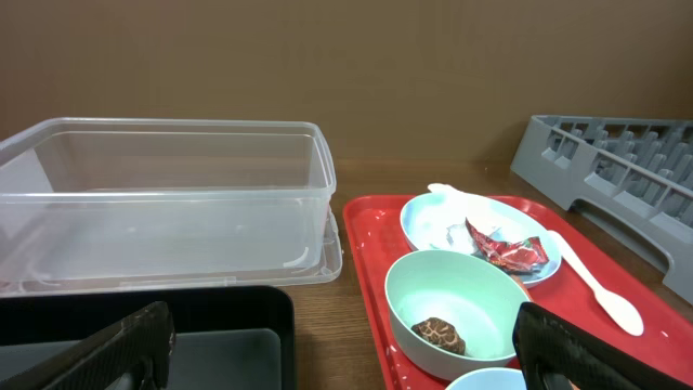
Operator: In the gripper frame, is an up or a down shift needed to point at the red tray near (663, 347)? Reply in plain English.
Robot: In the end effector's frame, pointing straight at the red tray near (663, 347) requires the gripper to move down.
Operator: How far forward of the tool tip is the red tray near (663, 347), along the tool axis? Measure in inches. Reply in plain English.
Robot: For the fingertips to be even with the red tray near (663, 347), the arm must advance 5.9 inches.
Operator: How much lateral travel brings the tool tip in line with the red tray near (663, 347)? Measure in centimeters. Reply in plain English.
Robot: The sideways correction needed to align the end effector with the red tray near (663, 347) is 28.4 centimeters right.
